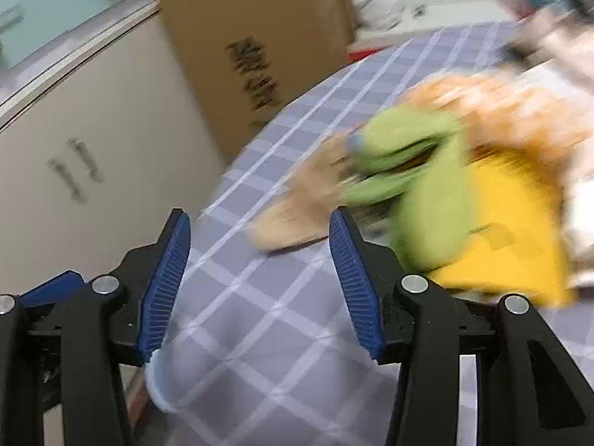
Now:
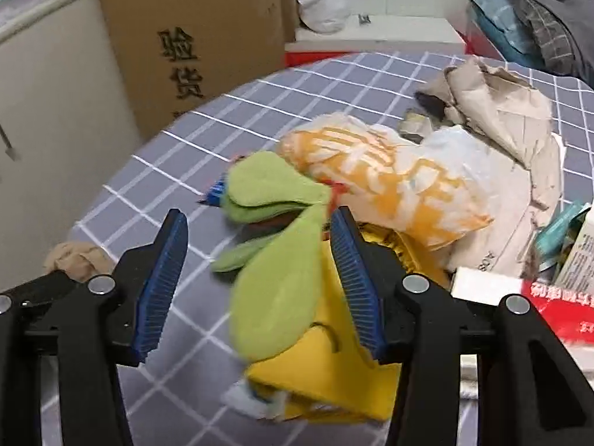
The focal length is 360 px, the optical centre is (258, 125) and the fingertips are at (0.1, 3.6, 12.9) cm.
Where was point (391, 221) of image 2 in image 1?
[512, 142]
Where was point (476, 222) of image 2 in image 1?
[577, 138]
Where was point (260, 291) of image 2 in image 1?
[434, 206]
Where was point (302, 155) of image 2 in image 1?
[423, 106]
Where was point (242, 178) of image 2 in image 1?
[376, 134]
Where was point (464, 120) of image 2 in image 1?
[546, 62]
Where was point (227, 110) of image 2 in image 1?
[327, 95]
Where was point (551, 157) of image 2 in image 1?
out of view
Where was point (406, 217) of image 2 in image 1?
[523, 137]
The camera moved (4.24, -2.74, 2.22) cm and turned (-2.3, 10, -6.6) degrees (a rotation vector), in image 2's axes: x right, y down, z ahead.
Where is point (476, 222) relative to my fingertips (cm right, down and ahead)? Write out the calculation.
Same point in image 1: (577, 138)
Lens distortion: noticeable, but triangulation still works here
Without the rotation = (577, 138) rotated by (2.3, -10, 6.6) degrees = (476, 152)
Shift in y = 152 - 222 = -70 px
Pixels from centre = 152 - 125 = 27 px
Depth = (focal length * move down - pixels from centre * move ahead) / shift = (360 * (-2.74) - 27 * 2.22) / (-70) = (-986.4 - 59.94) / (-70) = -1046.34 / (-70) = 14.9 cm
Right of the camera ~ 10.7 cm
Down from the camera ~ 4.8 cm
Offset = (right, down, depth) - fingertips = (10.7, 4.8, 14.9) - (0.1, 3.6, 12.9) = (10.6, 1.2, 2.0) cm
If I closed now, would that point be between the fingertips? no
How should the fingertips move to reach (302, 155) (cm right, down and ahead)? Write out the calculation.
Same point in image 1: (423, 106)
Lens distortion: too large to triangulate
Depth by eye ~ 19.3 cm
Right of the camera = (x - centre x) * depth / focal length = (302 - 258) * 19.3 / 360 = 2.4 cm
Down from the camera = (y - centre y) * depth / focal length = (155 - 125) * 19.3 / 360 = 1.6 cm
Offset = (right, down, depth) - fingertips = (2.4, 1.6, 19.3) - (0.1, 3.6, 12.9) = (2.3, -2.0, 6.4) cm
If I closed now, would that point be between the fingertips? no
